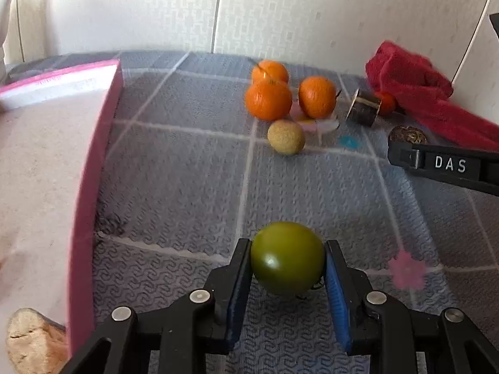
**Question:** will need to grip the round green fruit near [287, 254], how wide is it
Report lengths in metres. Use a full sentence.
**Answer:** The real width of the round green fruit near [287, 254] is roughly 0.031 metres.

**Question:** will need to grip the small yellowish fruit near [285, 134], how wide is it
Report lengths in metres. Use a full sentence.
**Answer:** The real width of the small yellowish fruit near [285, 134] is roughly 0.027 metres.

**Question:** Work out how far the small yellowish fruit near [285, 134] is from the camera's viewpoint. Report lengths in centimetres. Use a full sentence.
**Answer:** The camera sees the small yellowish fruit near [285, 134] at a depth of 18.8 centimetres.

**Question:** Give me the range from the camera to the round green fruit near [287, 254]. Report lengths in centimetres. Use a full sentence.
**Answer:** Measured from the camera, the round green fruit near [287, 254] is 10.1 centimetres away.

